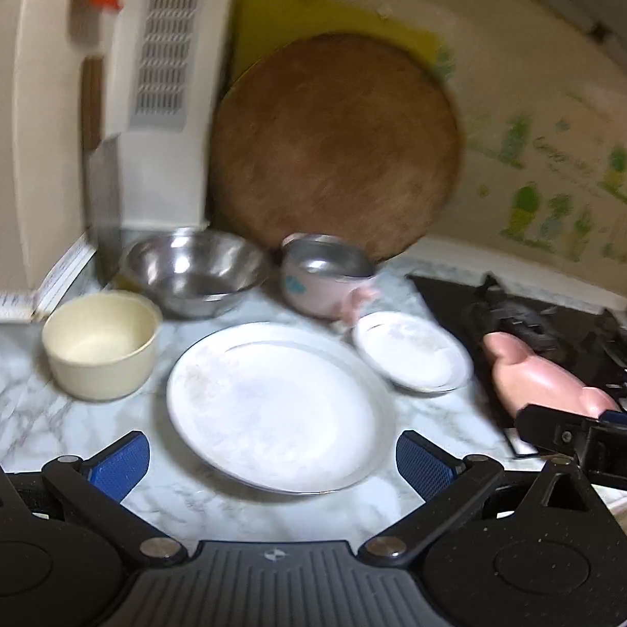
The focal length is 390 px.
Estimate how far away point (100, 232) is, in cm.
45.6
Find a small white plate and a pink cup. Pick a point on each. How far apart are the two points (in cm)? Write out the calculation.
Small white plate: pixel (414, 354), depth ~ 48.4 cm
Pink cup: pixel (324, 279), depth ~ 45.0 cm
Difference across the image ~ 15.3 cm
Depth difference = 48.4 - 45.0 = 3.4 cm
Straight-line distance = sqrt(difference across the image**2 + depth difference**2) = sqrt(15.3**2 + 3.4**2) = 15.7 cm
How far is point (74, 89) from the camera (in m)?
0.310
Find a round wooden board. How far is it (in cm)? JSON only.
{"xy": [334, 149], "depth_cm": 47.8}
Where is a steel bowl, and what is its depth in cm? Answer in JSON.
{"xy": [196, 269], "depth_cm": 52.0}
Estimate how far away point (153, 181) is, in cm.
49.7
